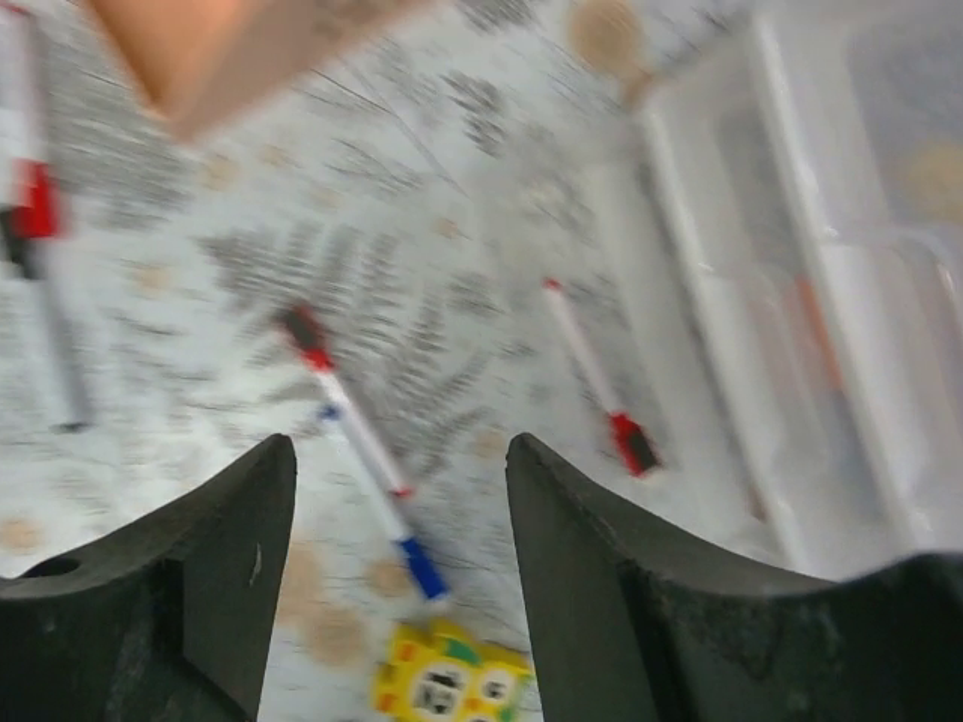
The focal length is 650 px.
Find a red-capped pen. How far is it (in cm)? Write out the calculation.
Pixel: (595, 369)
Opposite edges: (542, 285), (647, 471)
Span in pixels = √((647 - 542)² + (471 - 285)²) = 214 px
Real span ≈ 10.3 cm
Distance from the camera = focal length · real span / span in pixels = 650 · 10.3 / 214 = 31.3 cm
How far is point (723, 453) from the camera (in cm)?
33.6
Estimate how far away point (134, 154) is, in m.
0.298
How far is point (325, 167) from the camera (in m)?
0.309
